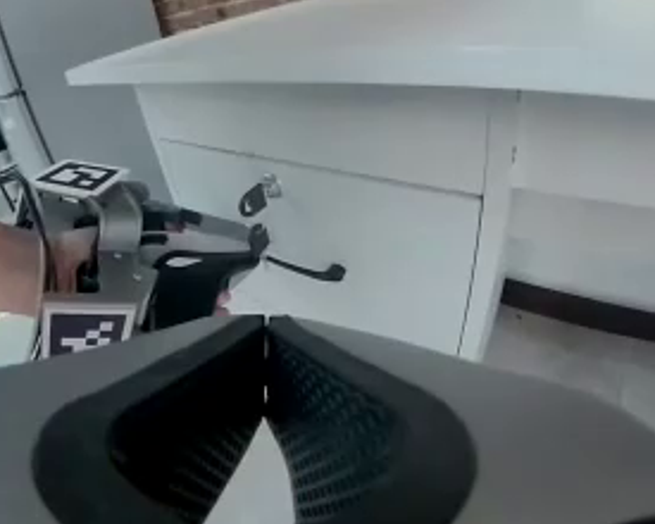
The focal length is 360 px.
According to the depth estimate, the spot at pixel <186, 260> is 25.5 cm from the camera.
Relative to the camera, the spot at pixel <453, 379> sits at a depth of 8.5 cm.
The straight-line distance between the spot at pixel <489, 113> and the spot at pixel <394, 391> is 13.7 cm.
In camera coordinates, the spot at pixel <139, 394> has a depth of 7.0 cm.
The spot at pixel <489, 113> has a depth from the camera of 15.7 cm.
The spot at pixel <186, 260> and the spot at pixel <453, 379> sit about 21.5 cm from each other.
